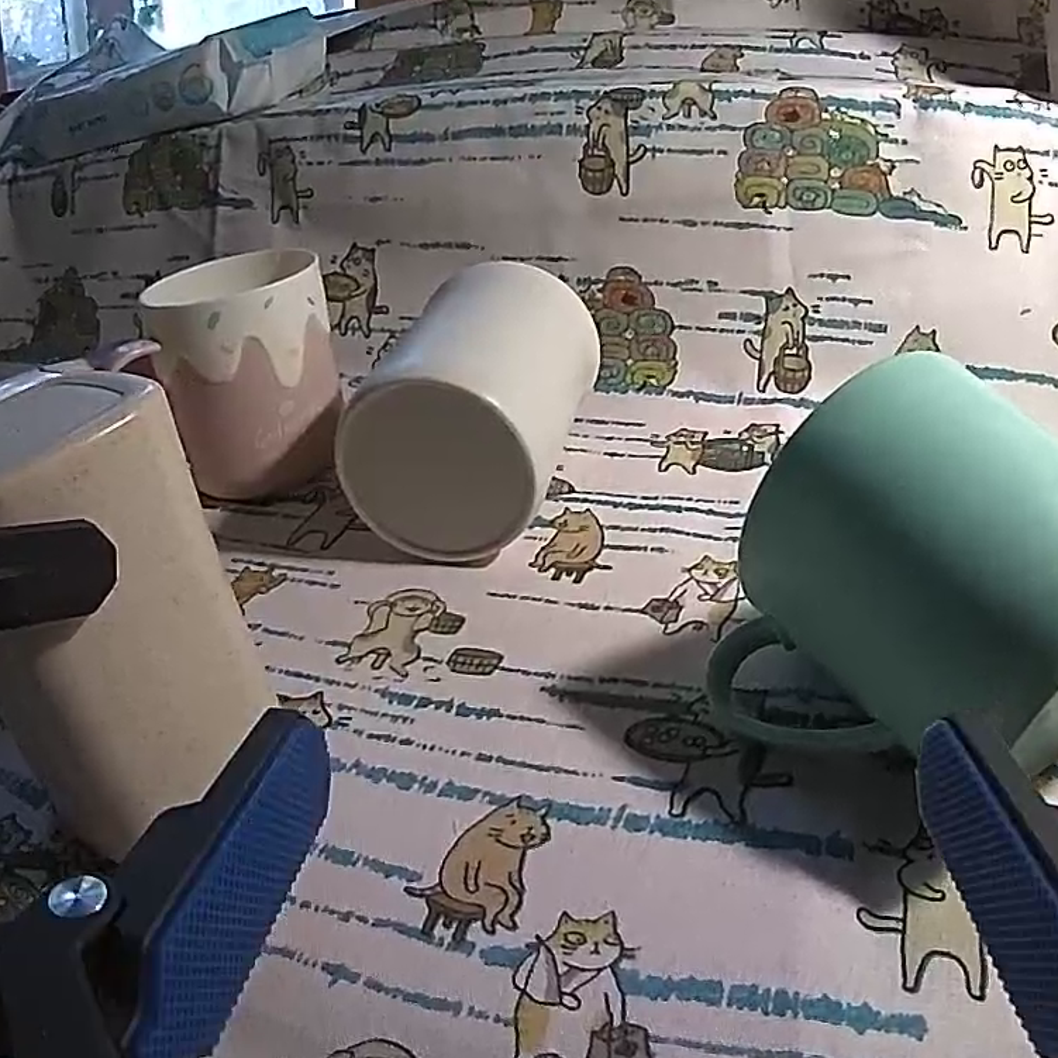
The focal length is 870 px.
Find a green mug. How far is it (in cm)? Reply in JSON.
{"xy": [926, 541], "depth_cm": 18.2}
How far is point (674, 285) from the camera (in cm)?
42.1
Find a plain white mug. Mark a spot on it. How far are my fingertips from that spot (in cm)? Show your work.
Where the fingertips would meet: pixel (633, 725), depth: about 12.9 cm
Plain white mug: pixel (450, 440), depth: about 27.8 cm
Ahead = object depth - fingertip depth = 27.8 - 12.9 = 14.9 cm
Right of the fingertips: about -5.8 cm
Down from the fingertips: about -5.2 cm
Straight-line distance = sqrt(ahead^2 + right^2 + down^2) = sqrt(14.9^2 + (-5.8)^2 + (-5.2)^2) = 16.8 cm
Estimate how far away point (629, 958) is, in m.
0.167
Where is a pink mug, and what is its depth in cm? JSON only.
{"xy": [238, 351], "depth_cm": 31.3}
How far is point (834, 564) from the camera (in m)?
0.199
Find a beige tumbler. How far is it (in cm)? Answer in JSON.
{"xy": [128, 706], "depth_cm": 16.4}
